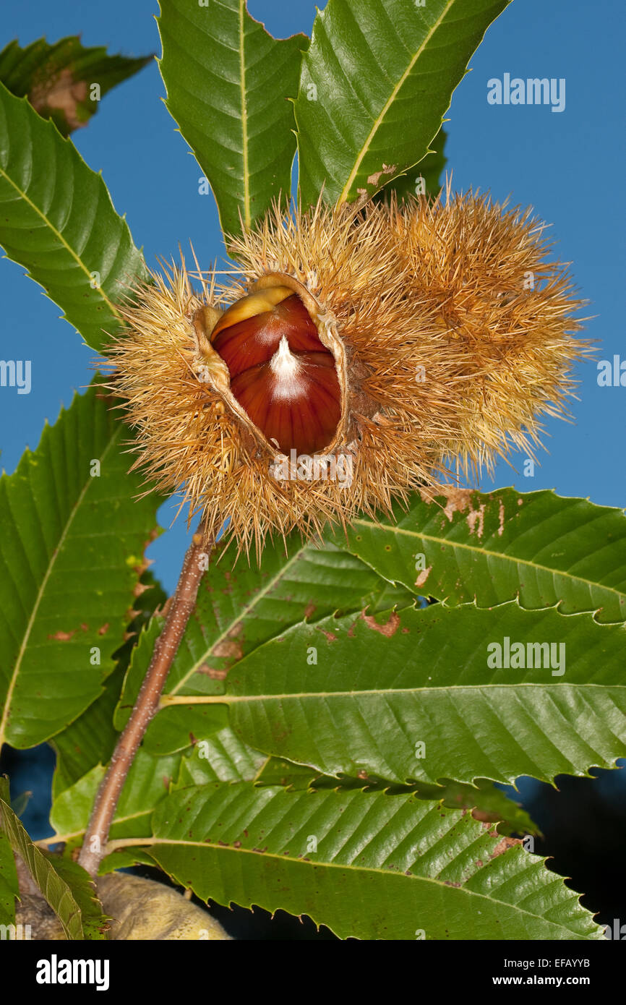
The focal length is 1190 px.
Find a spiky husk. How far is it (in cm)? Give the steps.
Position in the image: (394, 364)
Edge pixels: (136, 432), (567, 291)
Size in the image = sqrt((567 - 136)^2 + (432 - 291)^2) = 453 px
Real size: about 10.0 cm
Depth = focal length * real size / size in the image = 1190 * 10.0 / 453 = 26.3 cm
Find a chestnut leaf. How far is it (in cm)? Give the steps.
Position in the image: (358, 863)
Edge pixels: (113, 855), (591, 915)
Size in the image = sqrt((591 - 113)^2 + (915 - 855)^2) = 482 px
Real size: about 11.5 cm
Depth = focal length * real size / size in the image = 1190 * 11.5 / 482 = 28.4 cm
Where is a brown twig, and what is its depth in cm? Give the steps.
Position in the image: (144, 706)
Edge pixels: (84, 866), (202, 535)
Size in the image = sqrt((202 - 84)^2 + (866 - 535)^2) = 351 px
Real size: about 8.9 cm
Depth = focal length * real size / size in the image = 1190 * 8.9 / 351 = 30.2 cm
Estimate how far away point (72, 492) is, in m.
0.315
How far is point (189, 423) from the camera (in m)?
0.255
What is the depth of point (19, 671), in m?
0.316
